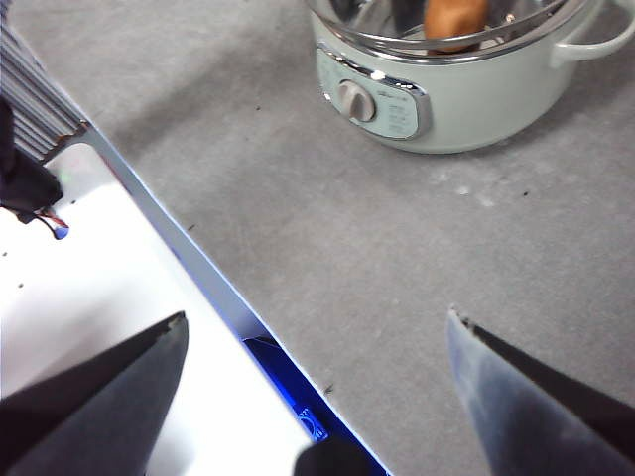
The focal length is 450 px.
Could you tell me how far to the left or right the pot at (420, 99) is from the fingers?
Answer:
74 millimeters right.
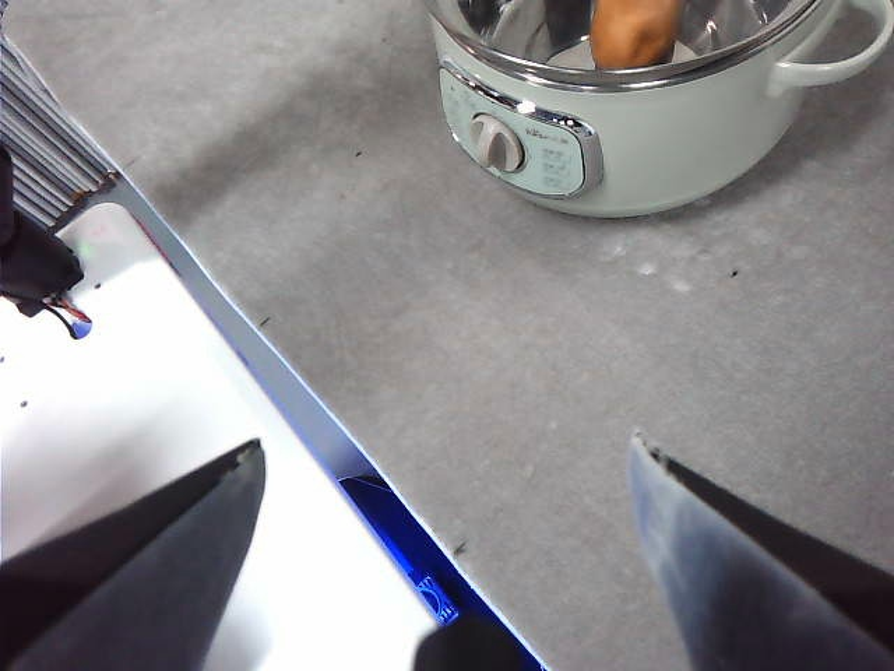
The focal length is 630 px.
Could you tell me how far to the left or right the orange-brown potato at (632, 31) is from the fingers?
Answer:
106 millimeters right.
